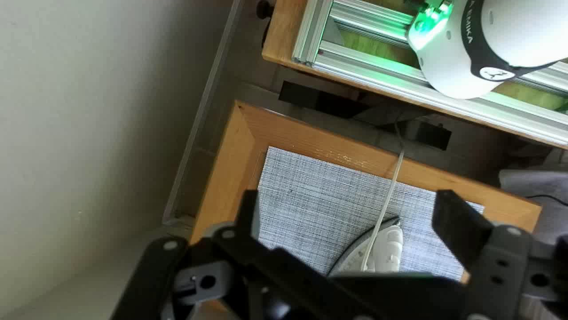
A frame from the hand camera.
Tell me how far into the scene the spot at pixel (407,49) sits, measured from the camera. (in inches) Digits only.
21.0
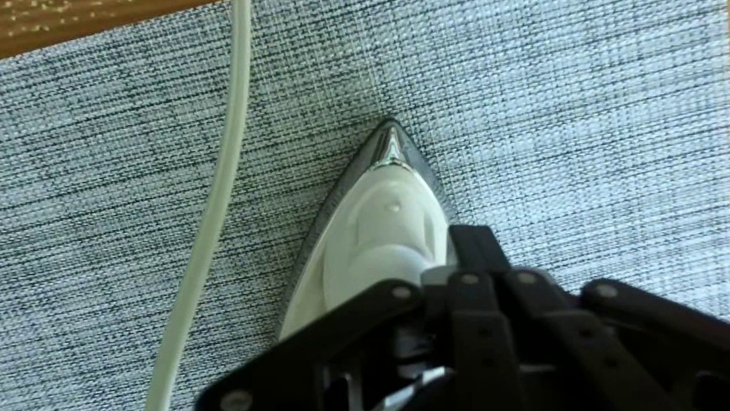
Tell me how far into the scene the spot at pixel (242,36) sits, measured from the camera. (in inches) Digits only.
8.6
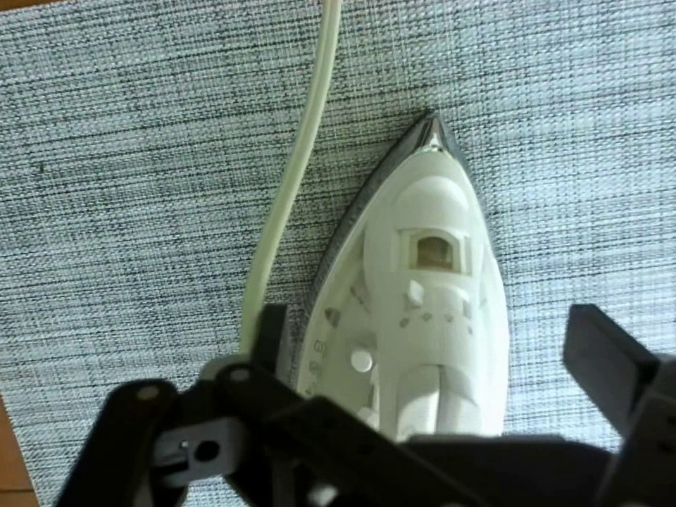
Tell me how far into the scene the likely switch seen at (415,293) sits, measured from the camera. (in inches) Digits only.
7.8
